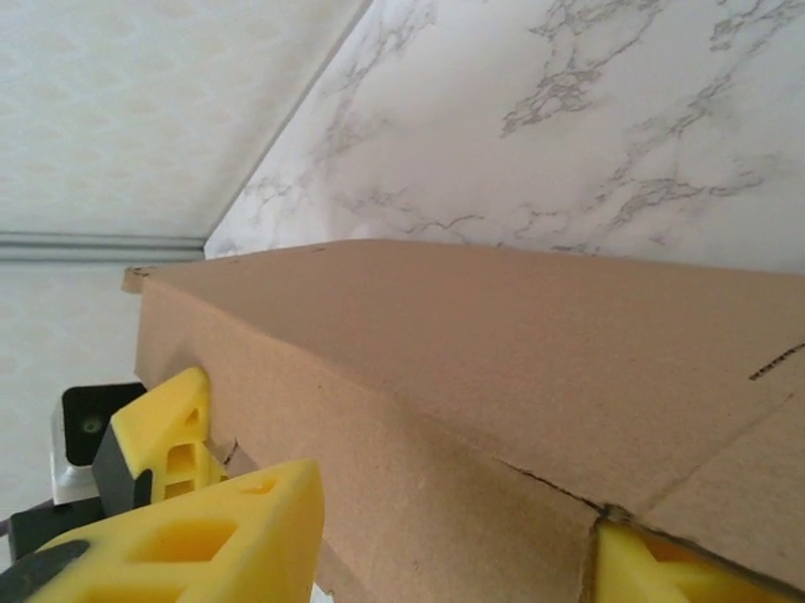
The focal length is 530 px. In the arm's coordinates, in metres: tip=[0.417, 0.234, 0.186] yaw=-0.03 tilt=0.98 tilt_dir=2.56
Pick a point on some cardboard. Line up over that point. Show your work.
Cardboard: at (489, 400)
Going straight down, the gripper lands at: (436, 488)
Gap right in the image ≈ 0.001 m
Gap up in the image ≈ 0.014 m
Image right, in the arm's axes = (cos(yaw), sin(yaw)) = (cos(-0.03), sin(-0.03)) = (1.000, -0.030)
Image up, in the arm's axes = (-sin(yaw), cos(yaw)) = (0.030, 1.000)
Move = gap right * image right + gap up * image up = 0.001 * (1.000, -0.030) + 0.014 * (0.030, 1.000) = (0.001, 0.014) m
Target = tip + move = (0.417, 0.234) + (0.001, 0.014) = (0.418, 0.248) m
Length of the move = sqrt(0.001^2 + 0.014^2) = 0.014 m
Lined up already (within 0.02 m)? 0.014 < 0.02, so yes
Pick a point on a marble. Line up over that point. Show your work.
Marble: at (639, 106)
Going straight down, the gripper lands at: (436, 488)
Gap right in the image ≈ -0.059 m, after correcting for the viewing angle (in raw pixels, the point is right of the landing spot)
Gap up in the image ≈ 0.120 m
Image right, in the arm's axes = (cos(yaw), sin(yaw)) = (cos(-0.03), sin(-0.03)) = (1.000, -0.030)
Image up, in the arm's axes = (-sin(yaw), cos(yaw)) = (0.030, 1.000)
Move = gap right * image right + gap up * image up = -0.059 * (1.000, -0.030) + 0.120 * (0.030, 1.000) = (-0.055, 0.122) m
Target = tip + move = (0.417, 0.234) + (-0.055, 0.122) = (0.362, 0.356) m
Length of the move = sqrt((-0.055)^2 + 0.122^2) = 0.134 m
Lined up already (within 0.02 m)? 0.134 >= 0.02, so no
